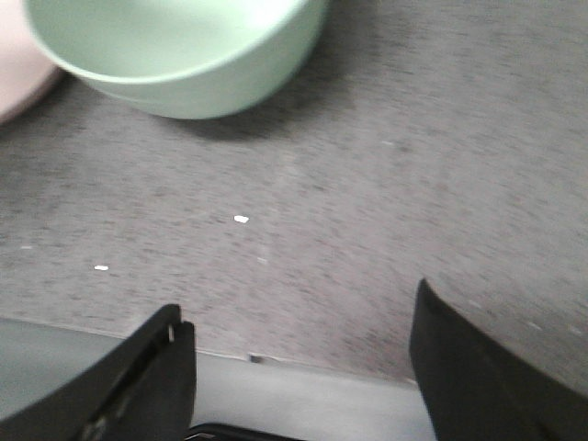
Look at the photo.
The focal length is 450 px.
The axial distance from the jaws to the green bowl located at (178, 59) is 27 centimetres.
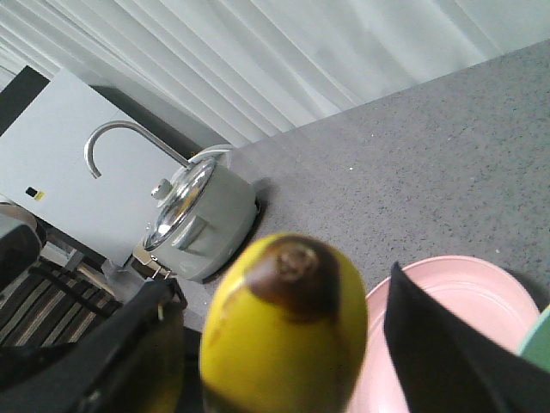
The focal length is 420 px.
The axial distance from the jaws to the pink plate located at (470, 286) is 21 centimetres.
